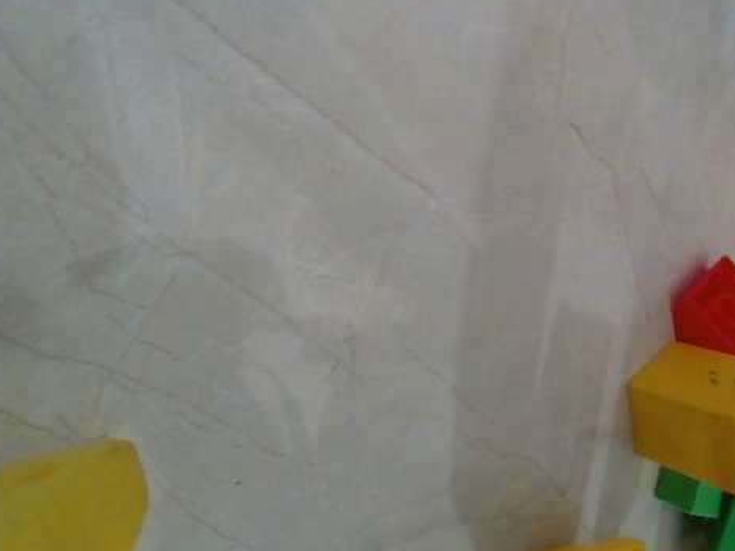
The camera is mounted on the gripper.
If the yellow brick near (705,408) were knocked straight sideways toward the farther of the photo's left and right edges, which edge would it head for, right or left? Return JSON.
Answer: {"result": "left"}
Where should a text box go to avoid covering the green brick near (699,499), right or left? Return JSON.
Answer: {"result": "left"}
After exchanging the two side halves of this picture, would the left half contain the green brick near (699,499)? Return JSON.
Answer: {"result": "yes"}
